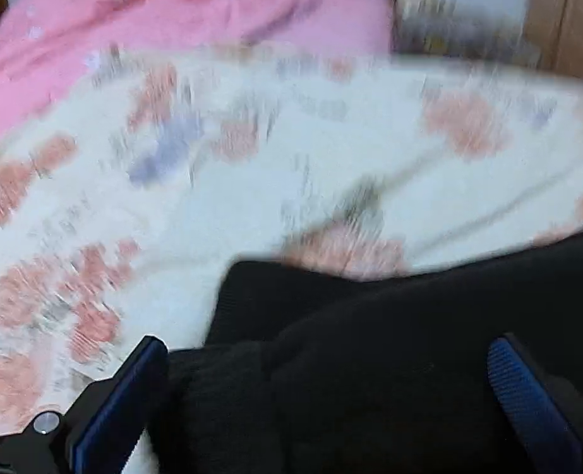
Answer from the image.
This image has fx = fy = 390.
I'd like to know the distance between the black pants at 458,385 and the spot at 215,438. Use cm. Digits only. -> 7.8
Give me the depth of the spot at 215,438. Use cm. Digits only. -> 10.8
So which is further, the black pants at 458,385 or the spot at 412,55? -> spot at 412,55
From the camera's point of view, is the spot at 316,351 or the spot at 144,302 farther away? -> spot at 144,302
